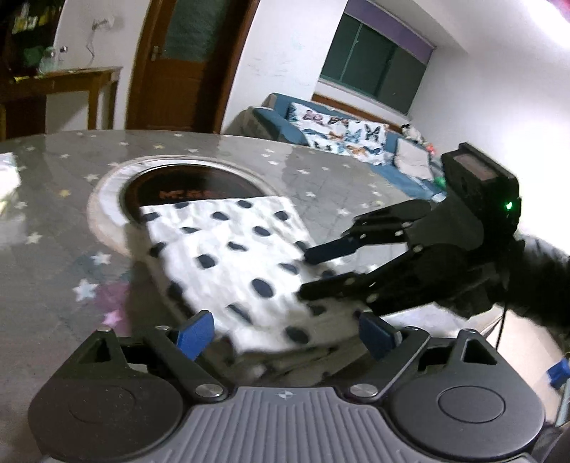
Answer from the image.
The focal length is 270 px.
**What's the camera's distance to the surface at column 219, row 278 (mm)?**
~225 mm

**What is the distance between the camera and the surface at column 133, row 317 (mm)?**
~193 mm

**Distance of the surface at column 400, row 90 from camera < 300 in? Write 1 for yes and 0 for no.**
1

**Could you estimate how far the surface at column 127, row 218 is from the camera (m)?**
~0.287 m

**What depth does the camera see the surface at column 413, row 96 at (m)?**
~3.245 m

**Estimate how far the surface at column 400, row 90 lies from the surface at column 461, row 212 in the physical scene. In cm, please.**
~404.0 cm

